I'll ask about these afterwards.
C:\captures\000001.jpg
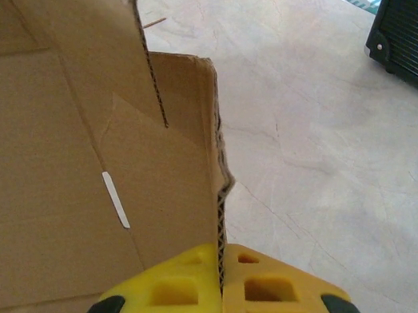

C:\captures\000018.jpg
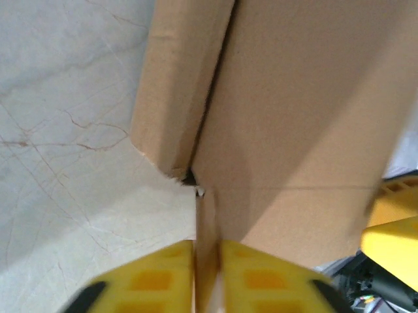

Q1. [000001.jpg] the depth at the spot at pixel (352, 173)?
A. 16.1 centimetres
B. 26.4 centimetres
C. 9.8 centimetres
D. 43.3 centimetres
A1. B.

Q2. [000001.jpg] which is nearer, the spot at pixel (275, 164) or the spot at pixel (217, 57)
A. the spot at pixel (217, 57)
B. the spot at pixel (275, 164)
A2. B.

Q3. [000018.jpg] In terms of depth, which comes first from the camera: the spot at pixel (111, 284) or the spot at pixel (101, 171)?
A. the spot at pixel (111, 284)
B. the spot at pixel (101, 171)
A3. A.

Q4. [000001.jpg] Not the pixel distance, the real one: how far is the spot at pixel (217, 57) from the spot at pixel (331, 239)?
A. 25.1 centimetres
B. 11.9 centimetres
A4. A.

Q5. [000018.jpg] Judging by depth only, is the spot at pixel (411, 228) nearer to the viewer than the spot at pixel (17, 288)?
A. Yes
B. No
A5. B.

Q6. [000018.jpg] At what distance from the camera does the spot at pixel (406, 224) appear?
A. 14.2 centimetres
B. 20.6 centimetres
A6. A.

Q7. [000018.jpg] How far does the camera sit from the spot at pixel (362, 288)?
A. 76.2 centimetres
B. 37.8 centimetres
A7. B.

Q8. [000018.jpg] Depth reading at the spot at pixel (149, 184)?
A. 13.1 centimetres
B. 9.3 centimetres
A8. A.

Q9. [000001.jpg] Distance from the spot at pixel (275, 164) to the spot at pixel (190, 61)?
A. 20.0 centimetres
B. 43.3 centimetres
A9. A.

